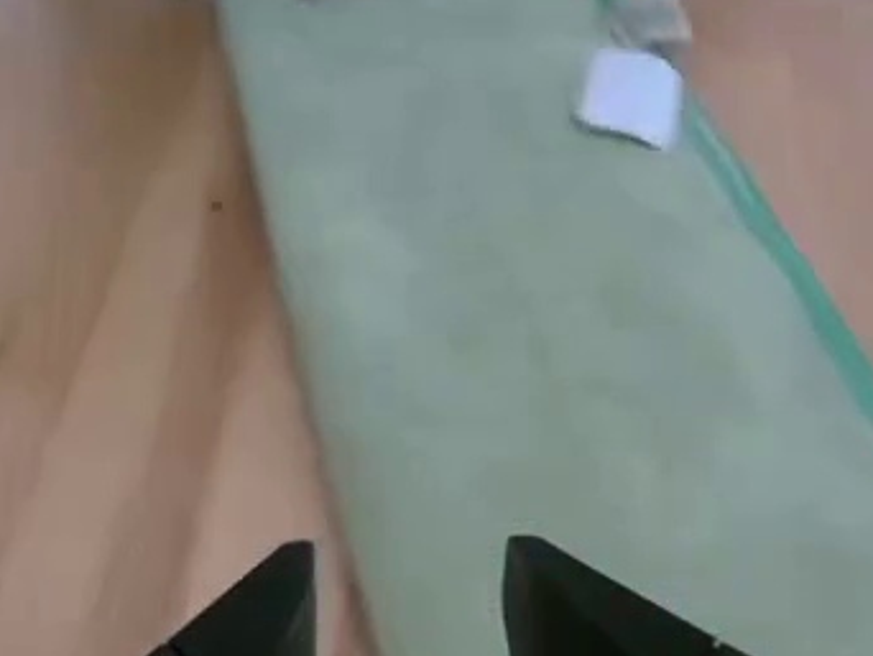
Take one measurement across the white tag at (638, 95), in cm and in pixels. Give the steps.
Actual size ≈ 3.7 cm
Edge pixels: (584, 78), (679, 109)
Size in pixels = √((679 - 584)² + (109 - 78)²) = 100 px
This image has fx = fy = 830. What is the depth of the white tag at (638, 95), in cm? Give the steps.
Depth = focal length · actual size / size in pixels = 830 · 3.7 / 100 = 30.7 cm
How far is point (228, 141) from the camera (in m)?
0.287
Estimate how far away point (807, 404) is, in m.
0.247
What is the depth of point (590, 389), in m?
0.244
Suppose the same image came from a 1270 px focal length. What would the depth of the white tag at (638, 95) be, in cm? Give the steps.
Depth = focal length · actual size / size in pixels = 1270 · 3.7 / 100 = 47.0 cm
